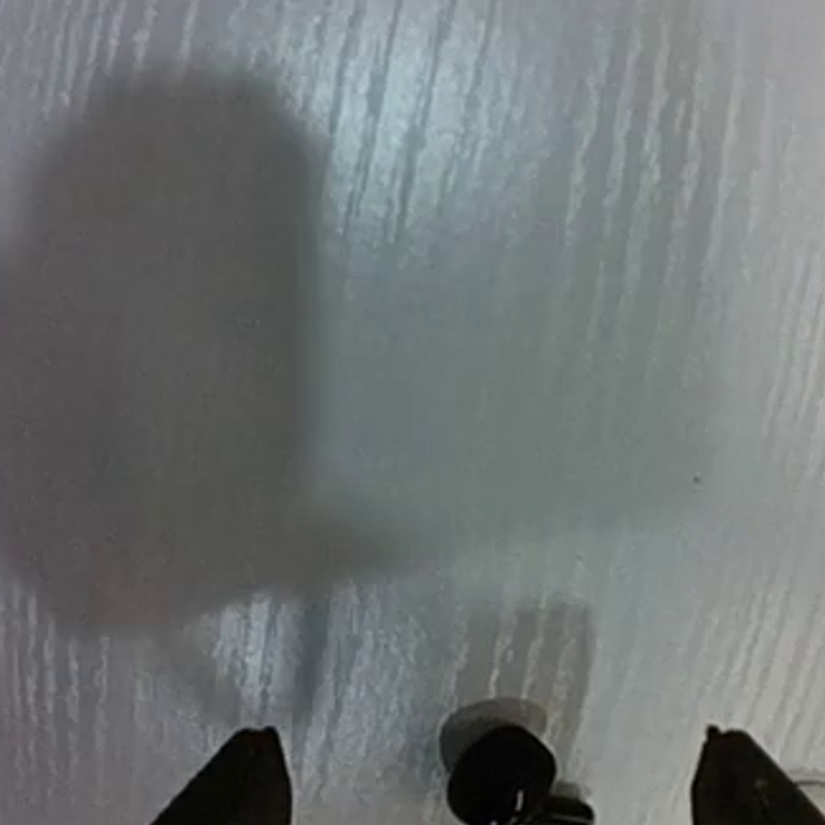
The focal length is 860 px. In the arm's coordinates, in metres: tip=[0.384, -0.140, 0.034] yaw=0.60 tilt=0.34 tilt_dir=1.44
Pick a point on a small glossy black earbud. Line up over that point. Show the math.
Small glossy black earbud: at (503, 778)
Going straight down, the gripper lands at: (437, 633)
Gap right in the picture: about 0.009 m
Gap up in the picture: about -0.023 m
Picture right, in the arm's axes = (cos(yaw), sin(yaw)) = (cos(0.60), sin(0.60)) = (0.825, 0.565)
Picture up, in the arm's axes = (-sin(yaw), cos(yaw)) = (-0.565, 0.825)
Move = gap right * picture right + gap up * picture up = 0.009 * (0.825, 0.565) + (-0.023) * (-0.565, 0.825) = (0.020, -0.014) m
Goal = tip + move = (0.384, -0.140) + (0.020, -0.014) = (0.404, -0.154) m
Distance to move = sqrt(0.020^2 + (-0.014)^2) = 0.024 m
Already lined up (within 0.02 m)? 0.024 >= 0.02, so no
